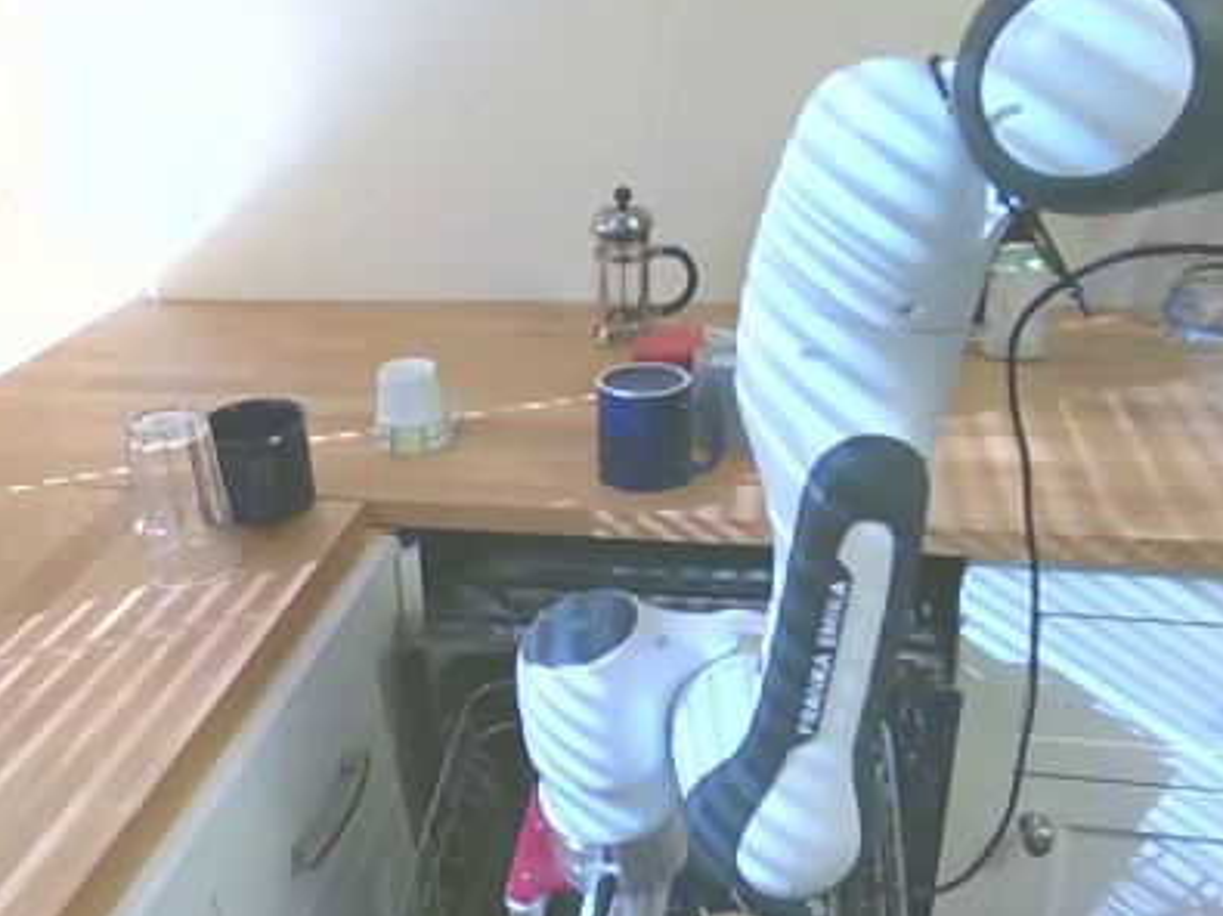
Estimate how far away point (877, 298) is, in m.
0.540
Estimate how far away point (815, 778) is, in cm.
59.9
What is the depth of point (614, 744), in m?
0.693
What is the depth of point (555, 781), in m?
0.719
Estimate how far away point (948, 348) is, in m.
0.571
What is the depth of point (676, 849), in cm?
64.0
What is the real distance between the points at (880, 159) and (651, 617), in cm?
29.1
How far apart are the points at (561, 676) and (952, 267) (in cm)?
29.7
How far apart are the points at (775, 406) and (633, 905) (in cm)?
33.9
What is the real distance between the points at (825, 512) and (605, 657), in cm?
16.8
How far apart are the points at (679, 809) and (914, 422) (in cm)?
23.1
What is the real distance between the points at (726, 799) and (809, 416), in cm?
19.6
